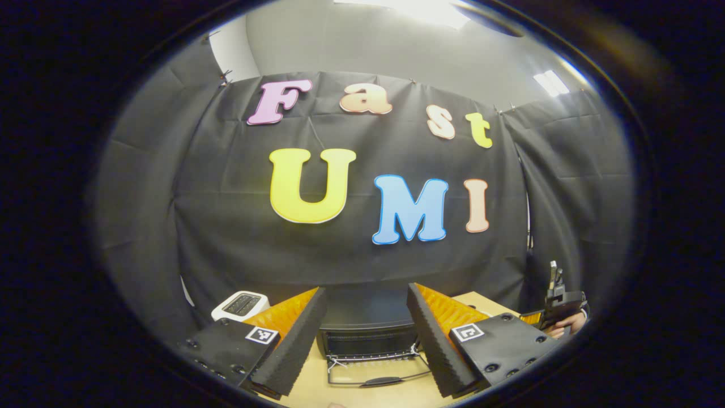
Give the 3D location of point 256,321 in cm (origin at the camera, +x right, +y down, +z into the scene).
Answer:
(-6.4, 7.6, 7.4)

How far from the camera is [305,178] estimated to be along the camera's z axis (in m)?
0.68

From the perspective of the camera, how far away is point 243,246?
616 mm

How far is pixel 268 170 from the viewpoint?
2.133 feet

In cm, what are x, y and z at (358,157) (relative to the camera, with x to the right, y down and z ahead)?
(-1.7, -24.6, 72.8)

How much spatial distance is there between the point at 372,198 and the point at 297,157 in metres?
0.36

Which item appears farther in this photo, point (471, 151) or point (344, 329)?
point (471, 151)

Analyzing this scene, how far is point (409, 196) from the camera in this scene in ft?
2.49

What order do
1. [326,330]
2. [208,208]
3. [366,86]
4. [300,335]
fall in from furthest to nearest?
[366,86] > [208,208] > [326,330] > [300,335]

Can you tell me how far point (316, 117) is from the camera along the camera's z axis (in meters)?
0.70

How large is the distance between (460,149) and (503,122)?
57.9cm

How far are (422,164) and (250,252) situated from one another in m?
0.87

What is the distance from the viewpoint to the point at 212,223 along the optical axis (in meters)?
0.58

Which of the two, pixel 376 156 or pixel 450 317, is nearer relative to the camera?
pixel 450 317

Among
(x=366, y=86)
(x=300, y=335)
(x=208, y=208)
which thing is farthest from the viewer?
(x=366, y=86)

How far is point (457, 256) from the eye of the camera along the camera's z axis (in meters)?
0.81

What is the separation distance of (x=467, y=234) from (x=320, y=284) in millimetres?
755

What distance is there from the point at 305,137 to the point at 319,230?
44.6 cm

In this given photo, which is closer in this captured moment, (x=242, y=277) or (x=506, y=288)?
(x=242, y=277)

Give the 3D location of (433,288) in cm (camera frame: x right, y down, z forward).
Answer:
(35.4, 44.9, 78.0)

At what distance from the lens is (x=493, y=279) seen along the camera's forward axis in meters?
0.84

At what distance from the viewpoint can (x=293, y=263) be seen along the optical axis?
2.163 feet

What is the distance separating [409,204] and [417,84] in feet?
2.70
